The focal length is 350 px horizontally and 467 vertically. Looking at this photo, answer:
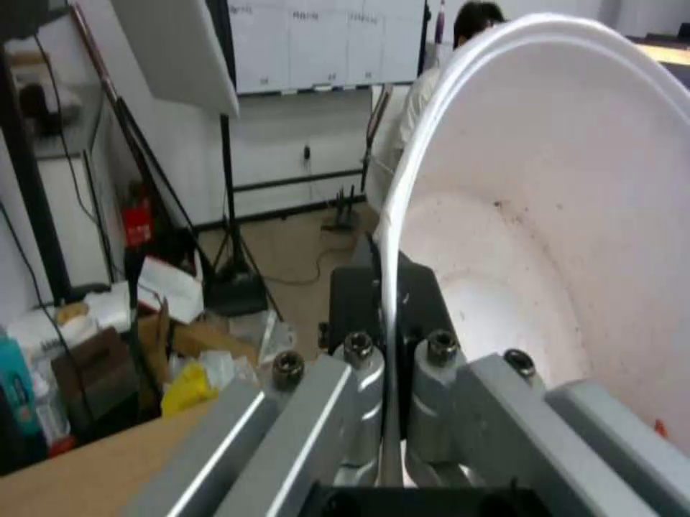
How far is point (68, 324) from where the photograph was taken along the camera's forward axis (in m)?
0.881

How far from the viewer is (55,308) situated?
986mm

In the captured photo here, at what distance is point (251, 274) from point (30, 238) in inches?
48.46

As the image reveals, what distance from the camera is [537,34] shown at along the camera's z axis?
0.162m

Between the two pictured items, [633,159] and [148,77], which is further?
[148,77]

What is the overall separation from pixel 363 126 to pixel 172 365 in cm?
218.6

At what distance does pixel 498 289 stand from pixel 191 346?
66.78 inches

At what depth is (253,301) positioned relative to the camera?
6.963 ft

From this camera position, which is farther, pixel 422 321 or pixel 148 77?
pixel 148 77

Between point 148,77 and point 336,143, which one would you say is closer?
point 148,77

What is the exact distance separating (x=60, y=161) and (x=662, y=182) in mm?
1671

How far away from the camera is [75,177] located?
1.338 m

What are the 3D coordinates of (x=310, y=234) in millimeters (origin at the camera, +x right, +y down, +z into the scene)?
(-278, -152, 2903)

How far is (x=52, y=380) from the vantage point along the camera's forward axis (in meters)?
0.765

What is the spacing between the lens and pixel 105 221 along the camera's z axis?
1537 millimetres

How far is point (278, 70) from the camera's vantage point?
2.464 meters

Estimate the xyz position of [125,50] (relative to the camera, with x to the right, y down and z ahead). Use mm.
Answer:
(-1370, -980, 2172)

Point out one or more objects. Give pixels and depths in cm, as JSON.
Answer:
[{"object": "thin bowl wall", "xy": [576, 179], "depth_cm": 20.9}]
